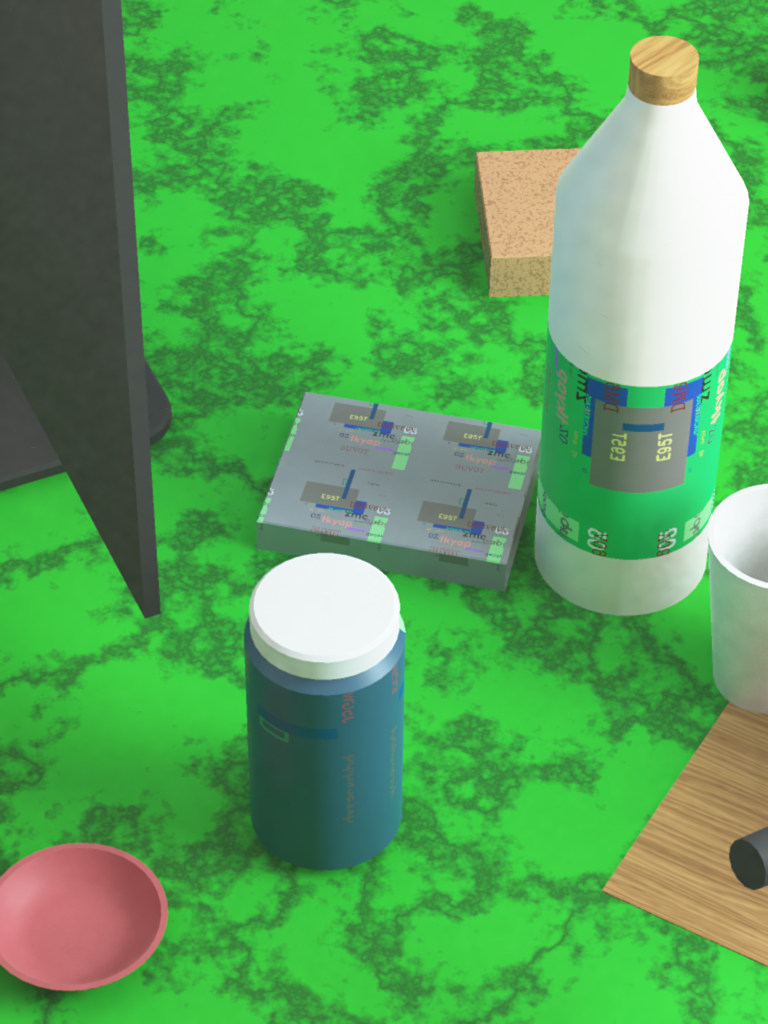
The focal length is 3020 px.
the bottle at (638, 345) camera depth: 1.39 m
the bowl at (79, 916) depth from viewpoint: 1.37 m
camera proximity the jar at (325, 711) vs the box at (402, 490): the jar
